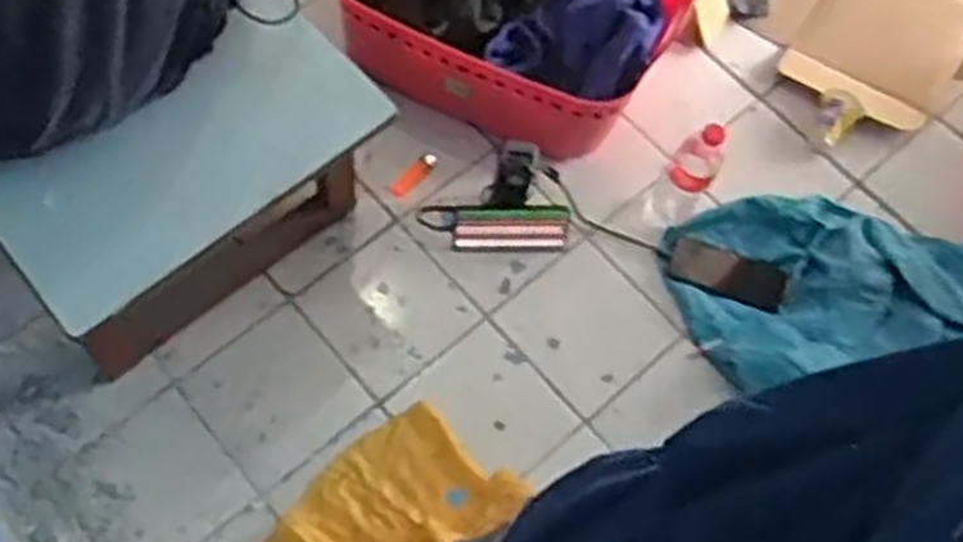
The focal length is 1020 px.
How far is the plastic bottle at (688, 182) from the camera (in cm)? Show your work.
Edge pixels: (720, 123), (660, 227)
Real size: about 17.1 cm
Size in pixels = sqrt((720 - 660)^2 + (227 - 123)^2) = 120 px
Distance from the camera = focal length * real size / size in pixels = 1020 * 17.1 / 120 = 145.3 cm
